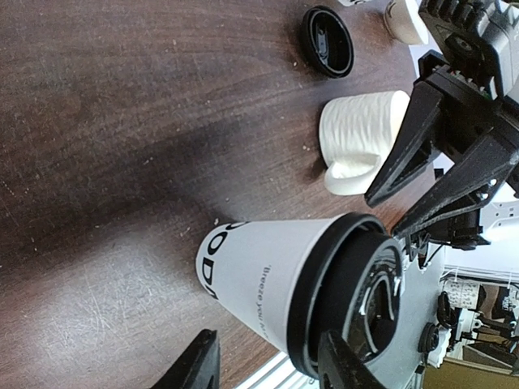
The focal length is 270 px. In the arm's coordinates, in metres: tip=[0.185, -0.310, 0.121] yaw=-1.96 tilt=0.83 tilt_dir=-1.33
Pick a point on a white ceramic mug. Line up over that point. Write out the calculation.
White ceramic mug: pixel (359, 126)
Where the gripper would land: (165, 280)
Error right in the image ≈ 0.162 m
Error up in the image ≈ 0.130 m
Image right, in the arm's axes = (cos(yaw), sin(yaw)) = (cos(-1.96), sin(-1.96)) = (-0.379, -0.925)
Image up, in the arm's axes = (-sin(yaw), cos(yaw)) = (0.925, -0.379)
Move = error right × image right + error up × image up = 0.162 × (-0.379, -0.925) + 0.130 × (0.925, -0.379) = (0.059, -0.199) m
Target = tip + move = (0.185, -0.310) + (0.059, -0.199) = (0.244, -0.509) m
Distance to move = √(0.059² + (-0.199)²) = 0.208 m
Lined up already (within 0.02 m)? 0.208 ≥ 0.02, so no
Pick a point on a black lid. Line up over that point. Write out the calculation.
Black lid: pixel (327, 42)
Where the gripper would land: (165, 280)
Error right in the image ≈ 0.176 m
Error up in the image ≈ 0.251 m
Image right, in the arm's axes = (cos(yaw), sin(yaw)) = (cos(-1.96), sin(-1.96)) = (-0.379, -0.925)
Image up, in the arm's axes = (-sin(yaw), cos(yaw)) = (0.925, -0.379)
Move = error right × image right + error up × image up = 0.176 × (-0.379, -0.925) + 0.251 × (0.925, -0.379) = (0.165, -0.258) m
Target = tip + move = (0.185, -0.310) + (0.165, -0.258) = (0.350, -0.568) m
Distance to move = √(0.165² + (-0.258)²) = 0.306 m
Lined up already (within 0.02 m)? 0.306 ≥ 0.02, so no
